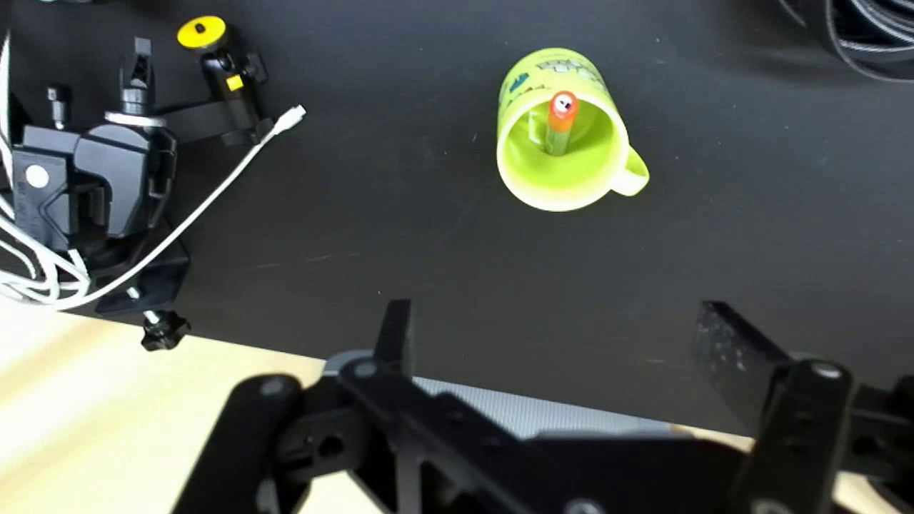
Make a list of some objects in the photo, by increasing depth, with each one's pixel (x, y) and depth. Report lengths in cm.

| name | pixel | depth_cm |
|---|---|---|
| orange and green marker | [563, 106] | 30.6 |
| black camera clamp mount | [103, 192] | 36.2 |
| yellow-green mug | [600, 159] | 38.2 |
| white USB cable | [57, 283] | 42.6 |

